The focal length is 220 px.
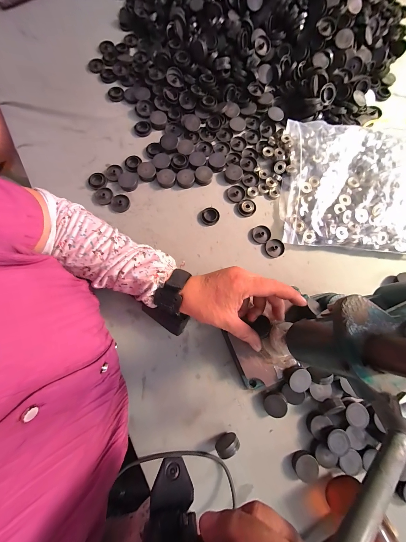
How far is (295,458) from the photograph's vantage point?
0.307 metres

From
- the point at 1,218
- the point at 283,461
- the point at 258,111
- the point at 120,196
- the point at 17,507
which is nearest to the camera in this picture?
the point at 17,507

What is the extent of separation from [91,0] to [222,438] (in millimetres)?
937

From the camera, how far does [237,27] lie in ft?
1.369

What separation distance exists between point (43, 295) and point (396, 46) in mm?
811

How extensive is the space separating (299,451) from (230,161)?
49.6 centimetres

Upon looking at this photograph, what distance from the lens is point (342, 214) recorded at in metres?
0.366

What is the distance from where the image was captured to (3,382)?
0.163 meters

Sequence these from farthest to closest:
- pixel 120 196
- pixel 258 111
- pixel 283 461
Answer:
1. pixel 258 111
2. pixel 120 196
3. pixel 283 461

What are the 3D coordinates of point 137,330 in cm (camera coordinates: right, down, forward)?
(-10.6, 9.7, 34.8)

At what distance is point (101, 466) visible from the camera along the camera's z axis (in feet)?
0.730

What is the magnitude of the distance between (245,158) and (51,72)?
0.442m

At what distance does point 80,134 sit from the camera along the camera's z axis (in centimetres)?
42.2

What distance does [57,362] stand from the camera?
0.648 feet

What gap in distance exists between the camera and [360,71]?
0.429 m

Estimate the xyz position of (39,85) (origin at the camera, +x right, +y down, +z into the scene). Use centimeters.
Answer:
(-33.1, -37.5, 43.5)

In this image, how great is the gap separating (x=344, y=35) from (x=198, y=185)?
0.406m

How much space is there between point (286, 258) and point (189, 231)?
0.180 metres

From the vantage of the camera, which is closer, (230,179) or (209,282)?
(209,282)

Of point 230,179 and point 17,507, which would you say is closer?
point 17,507

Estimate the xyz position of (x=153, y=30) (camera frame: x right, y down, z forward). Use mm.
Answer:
(-106, -516, 462)

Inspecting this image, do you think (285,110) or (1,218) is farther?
(285,110)

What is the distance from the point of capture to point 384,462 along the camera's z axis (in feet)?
0.477
